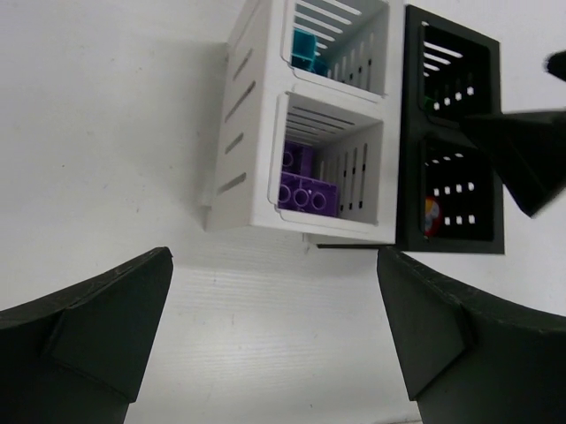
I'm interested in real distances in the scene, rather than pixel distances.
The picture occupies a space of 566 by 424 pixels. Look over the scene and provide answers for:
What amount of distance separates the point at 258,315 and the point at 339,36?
0.26 meters

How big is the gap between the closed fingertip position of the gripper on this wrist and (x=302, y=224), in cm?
6.2

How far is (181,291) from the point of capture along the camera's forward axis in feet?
0.99

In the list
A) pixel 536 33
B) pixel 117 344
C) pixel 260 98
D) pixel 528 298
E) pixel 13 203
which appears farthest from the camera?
pixel 536 33

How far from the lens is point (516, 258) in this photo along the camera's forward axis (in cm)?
48.6

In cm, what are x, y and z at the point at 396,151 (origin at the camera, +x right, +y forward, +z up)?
(7.9, 24.6, 4.7)

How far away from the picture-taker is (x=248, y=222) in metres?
0.20

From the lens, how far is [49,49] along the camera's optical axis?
0.902 feet

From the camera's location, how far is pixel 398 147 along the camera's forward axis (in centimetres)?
24.7

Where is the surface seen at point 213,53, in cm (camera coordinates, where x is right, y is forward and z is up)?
(-6.9, 33.0, 15.7)

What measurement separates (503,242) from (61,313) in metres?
0.31

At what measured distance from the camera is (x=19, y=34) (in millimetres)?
268

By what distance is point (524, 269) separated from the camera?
0.49 meters

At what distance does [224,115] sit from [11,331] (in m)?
0.26

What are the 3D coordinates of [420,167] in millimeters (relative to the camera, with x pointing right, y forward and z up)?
(98, 251, 36)

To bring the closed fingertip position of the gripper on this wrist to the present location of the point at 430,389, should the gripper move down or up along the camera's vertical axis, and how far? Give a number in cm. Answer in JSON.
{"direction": "down", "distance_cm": 3.3}

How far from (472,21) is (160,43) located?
1.434 ft

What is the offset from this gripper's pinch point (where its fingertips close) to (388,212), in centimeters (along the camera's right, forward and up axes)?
(7.7, 8.9, 1.9)

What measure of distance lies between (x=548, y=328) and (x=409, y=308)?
0.06 metres

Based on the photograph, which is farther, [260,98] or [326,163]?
[326,163]

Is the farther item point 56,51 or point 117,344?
point 56,51

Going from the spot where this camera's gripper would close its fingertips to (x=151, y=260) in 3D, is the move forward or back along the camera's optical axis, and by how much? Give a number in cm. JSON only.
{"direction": "back", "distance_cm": 1.9}

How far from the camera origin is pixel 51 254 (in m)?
0.27

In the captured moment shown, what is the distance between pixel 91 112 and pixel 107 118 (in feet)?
0.04

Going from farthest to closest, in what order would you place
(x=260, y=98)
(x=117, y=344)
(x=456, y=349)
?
1. (x=260, y=98)
2. (x=117, y=344)
3. (x=456, y=349)

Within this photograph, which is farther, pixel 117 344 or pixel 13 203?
pixel 13 203

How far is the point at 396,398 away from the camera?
385mm
